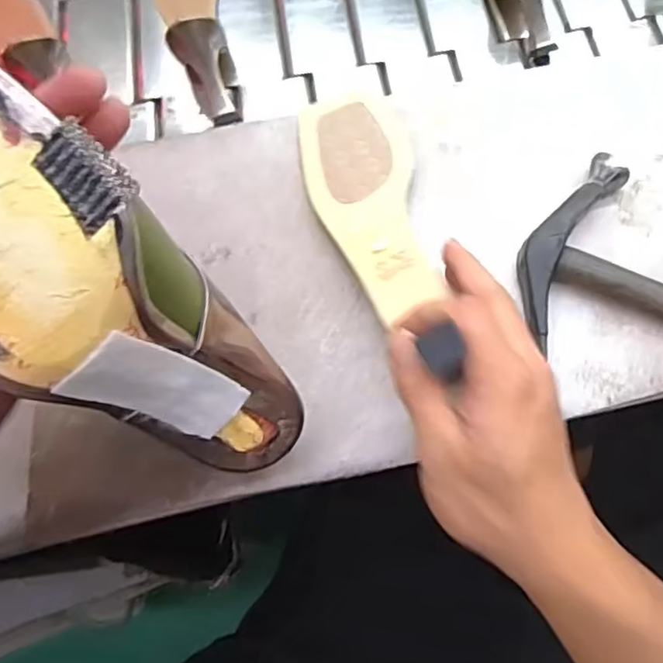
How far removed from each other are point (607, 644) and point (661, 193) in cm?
27.4

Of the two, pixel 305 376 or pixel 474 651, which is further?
pixel 474 651

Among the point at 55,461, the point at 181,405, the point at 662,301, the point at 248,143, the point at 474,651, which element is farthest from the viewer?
the point at 474,651

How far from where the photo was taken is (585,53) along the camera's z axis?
0.470 metres

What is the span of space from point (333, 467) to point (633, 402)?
0.186 meters

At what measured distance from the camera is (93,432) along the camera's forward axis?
381 millimetres

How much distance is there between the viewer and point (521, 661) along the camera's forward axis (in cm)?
47.9

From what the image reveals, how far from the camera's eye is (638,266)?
37.4 centimetres

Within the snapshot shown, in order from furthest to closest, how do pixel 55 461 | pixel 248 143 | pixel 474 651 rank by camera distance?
pixel 474 651
pixel 248 143
pixel 55 461

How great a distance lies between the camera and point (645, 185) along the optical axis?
0.387 m

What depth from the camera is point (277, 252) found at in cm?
40.6

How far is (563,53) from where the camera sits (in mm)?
476

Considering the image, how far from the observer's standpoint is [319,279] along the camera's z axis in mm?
399

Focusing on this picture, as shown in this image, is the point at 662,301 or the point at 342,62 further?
the point at 342,62

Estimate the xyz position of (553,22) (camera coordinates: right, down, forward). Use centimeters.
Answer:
(20.1, -28.1, 49.0)

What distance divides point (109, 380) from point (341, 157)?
0.228 meters

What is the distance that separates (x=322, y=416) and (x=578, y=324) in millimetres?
171

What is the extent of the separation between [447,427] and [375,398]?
0.282 feet

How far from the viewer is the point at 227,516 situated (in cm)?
83.5

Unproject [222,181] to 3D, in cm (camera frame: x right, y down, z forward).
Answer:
(-7.4, -10.8, 42.6)

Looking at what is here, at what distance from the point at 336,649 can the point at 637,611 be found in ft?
0.908

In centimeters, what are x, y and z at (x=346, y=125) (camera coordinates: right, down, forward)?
(1.1, -14.9, 41.7)
